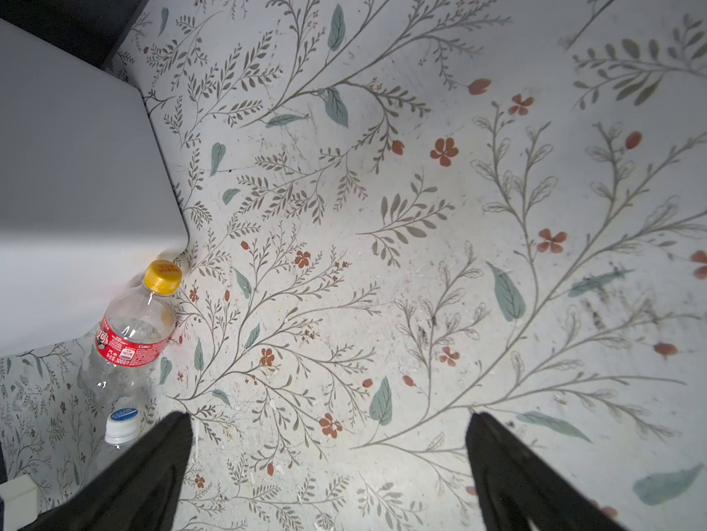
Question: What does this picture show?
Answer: Two clear plastic bottles stand beside a large white object on a surface with a floral and leaf pattern, with dark gripper fingers at the bottom edge.

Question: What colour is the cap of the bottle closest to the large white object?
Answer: Yellow-orange

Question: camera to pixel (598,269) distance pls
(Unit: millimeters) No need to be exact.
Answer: About 170 mm.

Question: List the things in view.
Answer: Two plastic bottles, a large white object, a floral-patterned surface, gripper fingers

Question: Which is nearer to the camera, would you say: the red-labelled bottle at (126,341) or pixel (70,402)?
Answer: The red-labelled bottle at (126,341).

